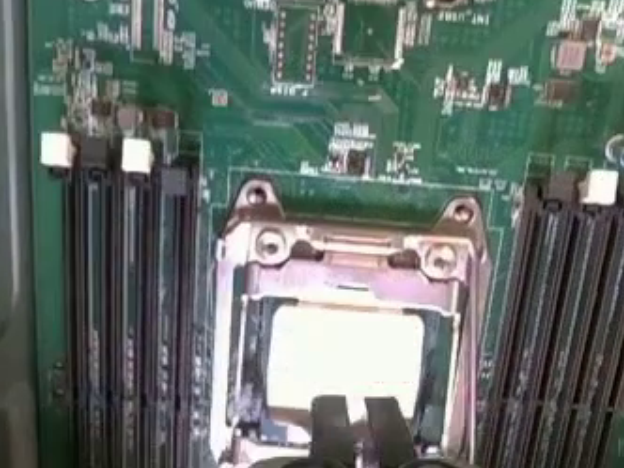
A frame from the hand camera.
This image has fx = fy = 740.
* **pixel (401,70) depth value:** 18.9 centimeters.
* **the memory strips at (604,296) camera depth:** 20.4 centimeters.
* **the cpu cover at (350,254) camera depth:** 20.1 centimeters.
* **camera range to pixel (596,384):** 21.5 centimeters.
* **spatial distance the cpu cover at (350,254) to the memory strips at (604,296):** 7.0 centimeters.
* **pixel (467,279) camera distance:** 20.3 centimeters.
